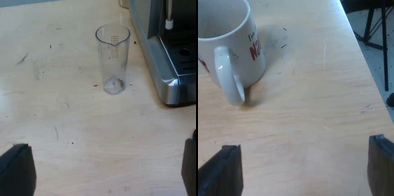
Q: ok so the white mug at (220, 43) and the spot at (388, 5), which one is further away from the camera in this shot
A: the spot at (388, 5)
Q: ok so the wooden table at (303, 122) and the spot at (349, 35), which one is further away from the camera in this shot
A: the spot at (349, 35)
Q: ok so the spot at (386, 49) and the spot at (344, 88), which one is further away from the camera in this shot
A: the spot at (386, 49)
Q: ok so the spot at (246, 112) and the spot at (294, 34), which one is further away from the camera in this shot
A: the spot at (294, 34)
